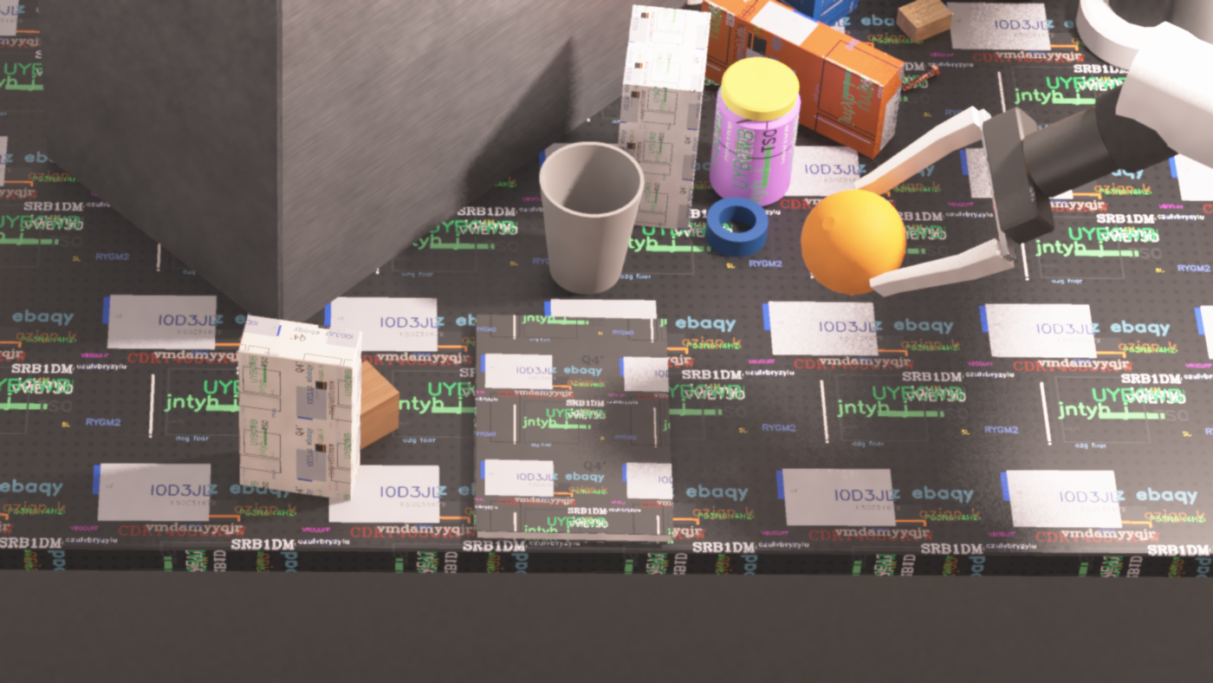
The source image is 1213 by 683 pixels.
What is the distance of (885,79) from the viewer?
365.2 centimetres

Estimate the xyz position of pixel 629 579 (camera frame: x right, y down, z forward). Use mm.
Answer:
(23, 241, 4347)

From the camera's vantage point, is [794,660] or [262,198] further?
[794,660]

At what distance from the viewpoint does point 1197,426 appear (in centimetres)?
352.6

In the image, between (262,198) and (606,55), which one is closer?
(262,198)

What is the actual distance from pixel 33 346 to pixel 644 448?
509mm

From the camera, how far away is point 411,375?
351.8 centimetres

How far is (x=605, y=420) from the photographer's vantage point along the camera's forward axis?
11.418 ft

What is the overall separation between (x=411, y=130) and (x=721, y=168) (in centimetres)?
29.1

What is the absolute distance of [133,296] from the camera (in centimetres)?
355.9

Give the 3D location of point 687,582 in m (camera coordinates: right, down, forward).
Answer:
(0.082, 0.244, 4.348)

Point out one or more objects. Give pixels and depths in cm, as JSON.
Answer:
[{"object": "box", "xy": [664, 108], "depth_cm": 353.8}, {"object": "cup", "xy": [589, 213], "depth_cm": 360.4}]

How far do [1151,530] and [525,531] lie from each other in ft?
1.654

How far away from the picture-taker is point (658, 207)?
3.625 meters

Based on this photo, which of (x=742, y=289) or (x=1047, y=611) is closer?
(x=742, y=289)

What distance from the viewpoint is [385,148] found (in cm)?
349.4

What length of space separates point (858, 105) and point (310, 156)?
1.726ft

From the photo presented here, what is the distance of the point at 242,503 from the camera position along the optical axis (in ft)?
11.213
